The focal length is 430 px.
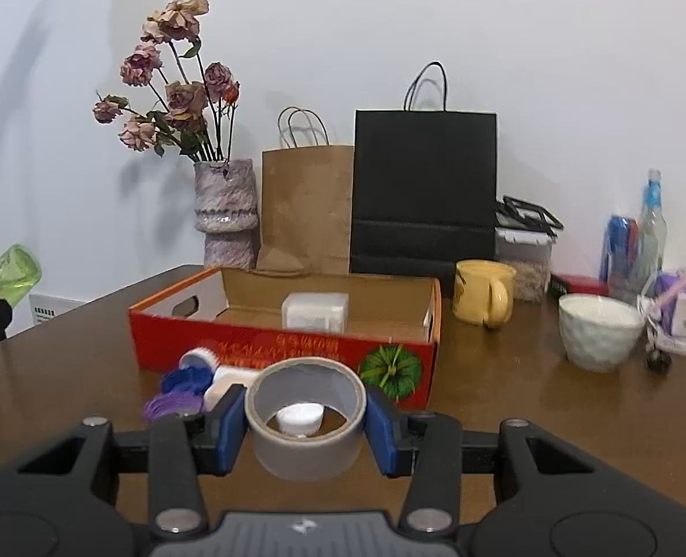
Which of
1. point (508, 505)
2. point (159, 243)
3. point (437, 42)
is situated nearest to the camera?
point (508, 505)

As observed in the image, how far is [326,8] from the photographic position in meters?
0.773

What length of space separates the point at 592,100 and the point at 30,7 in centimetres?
170.4

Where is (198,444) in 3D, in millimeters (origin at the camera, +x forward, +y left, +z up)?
(89, 33, -38)

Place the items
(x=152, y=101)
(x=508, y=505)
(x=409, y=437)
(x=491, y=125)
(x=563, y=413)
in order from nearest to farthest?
(x=508, y=505) < (x=409, y=437) < (x=563, y=413) < (x=491, y=125) < (x=152, y=101)

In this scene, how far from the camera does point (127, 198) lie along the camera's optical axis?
1024 millimetres

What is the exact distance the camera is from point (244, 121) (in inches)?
34.93

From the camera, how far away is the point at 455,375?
1.494 ft

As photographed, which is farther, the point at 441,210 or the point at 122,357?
the point at 441,210

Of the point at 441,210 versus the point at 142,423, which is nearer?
the point at 142,423

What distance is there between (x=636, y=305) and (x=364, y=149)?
0.540m

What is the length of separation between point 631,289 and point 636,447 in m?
0.414

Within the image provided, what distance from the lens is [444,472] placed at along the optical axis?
0.071 metres

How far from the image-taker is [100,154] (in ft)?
3.336

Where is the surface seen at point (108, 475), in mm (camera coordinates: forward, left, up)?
(71, 47, -40)

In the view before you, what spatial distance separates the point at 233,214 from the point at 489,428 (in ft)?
2.121

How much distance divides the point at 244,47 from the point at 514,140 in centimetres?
60.7

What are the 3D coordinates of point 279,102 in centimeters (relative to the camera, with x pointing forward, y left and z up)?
(85.6, 13.1, 37.9)

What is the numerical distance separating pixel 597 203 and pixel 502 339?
1.345ft

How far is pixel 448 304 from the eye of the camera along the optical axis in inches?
27.58

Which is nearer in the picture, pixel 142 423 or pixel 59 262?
pixel 142 423

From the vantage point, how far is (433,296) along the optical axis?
553mm

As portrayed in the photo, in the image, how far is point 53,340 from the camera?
50.8cm
